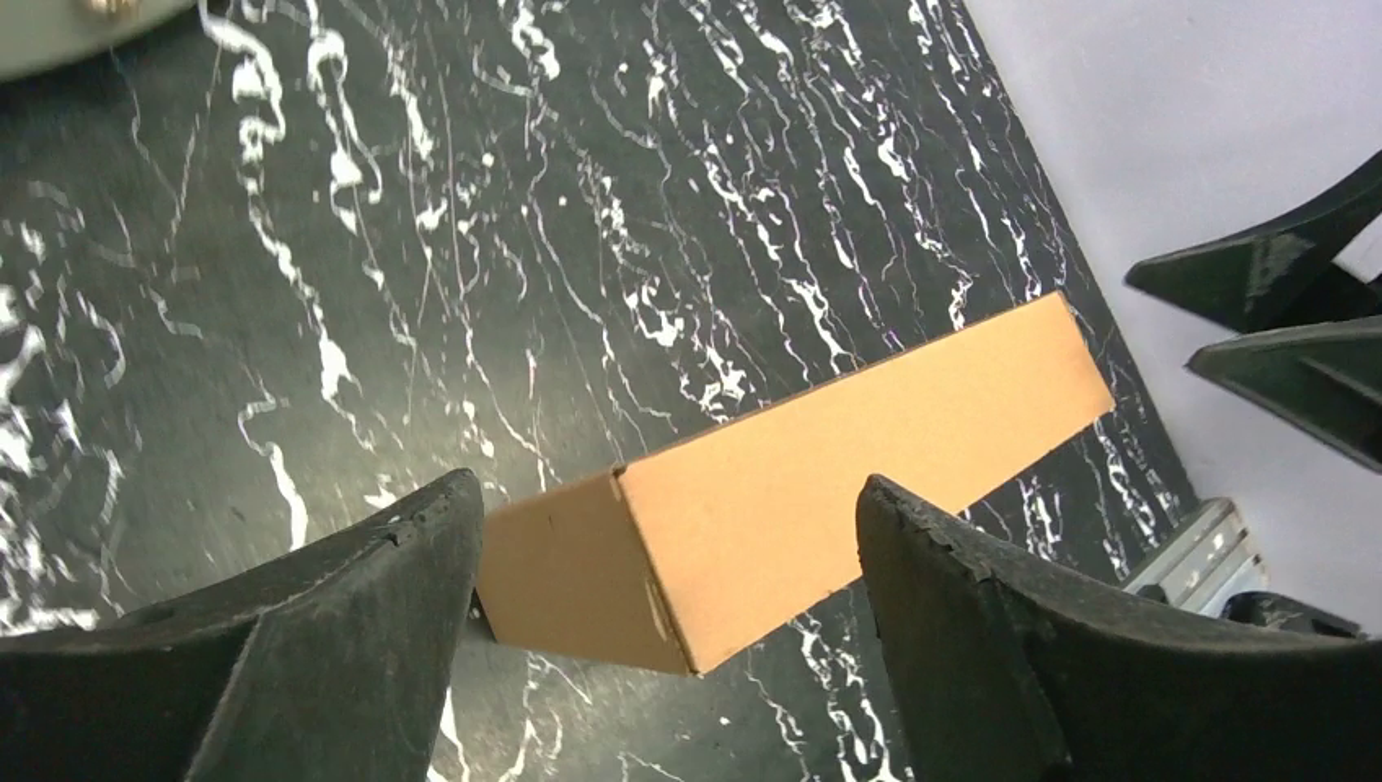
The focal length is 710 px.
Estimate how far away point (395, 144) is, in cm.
38.7
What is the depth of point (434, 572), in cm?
11.8
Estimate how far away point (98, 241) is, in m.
0.305
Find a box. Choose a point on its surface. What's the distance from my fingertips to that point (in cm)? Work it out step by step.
Where the fingertips would meet: at (667, 481), depth ≈ 14.9 cm
Box: at (649, 566), depth ≈ 19.6 cm
Ahead = object depth - fingertip depth = 19.6 - 14.9 = 4.7 cm
Right of the fingertips ≈ -0.6 cm
Down from the fingertips ≈ 2.9 cm
Straight-line distance = √(ahead² + right² + down²) = √(4.7² + (-0.6)² + 2.9²) = 5.6 cm
